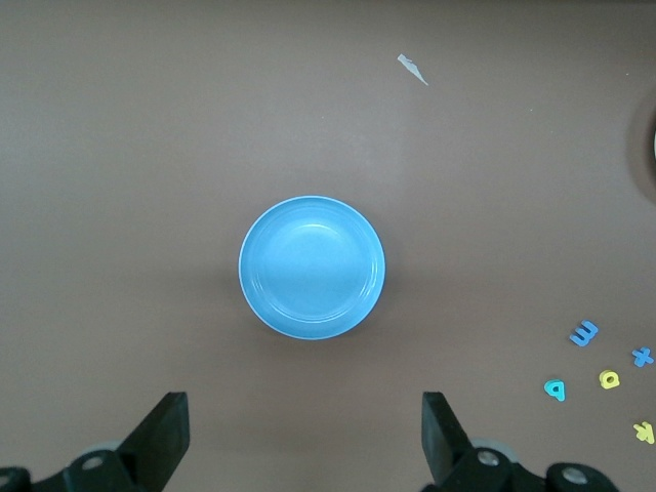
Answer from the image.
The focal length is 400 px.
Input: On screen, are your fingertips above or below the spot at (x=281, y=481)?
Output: above
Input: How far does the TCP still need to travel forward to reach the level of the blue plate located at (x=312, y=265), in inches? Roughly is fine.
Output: 15 in
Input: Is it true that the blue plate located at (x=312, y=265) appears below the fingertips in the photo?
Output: no
